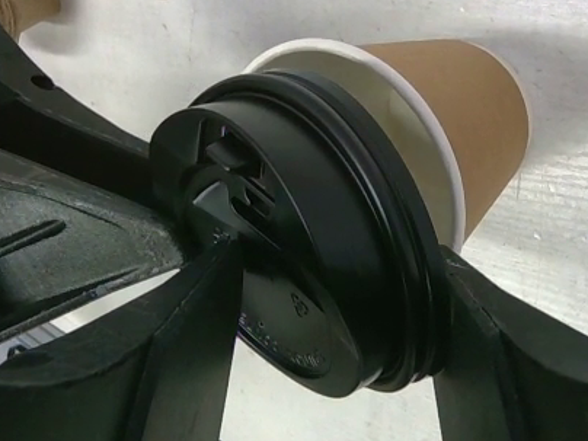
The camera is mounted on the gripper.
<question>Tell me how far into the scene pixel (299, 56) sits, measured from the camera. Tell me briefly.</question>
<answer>157 millimetres.</answer>
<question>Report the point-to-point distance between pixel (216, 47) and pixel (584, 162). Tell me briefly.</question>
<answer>About 198 millimetres, straight-line.</answer>
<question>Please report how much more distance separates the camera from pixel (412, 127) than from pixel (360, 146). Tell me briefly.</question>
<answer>by 26 millimetres</answer>
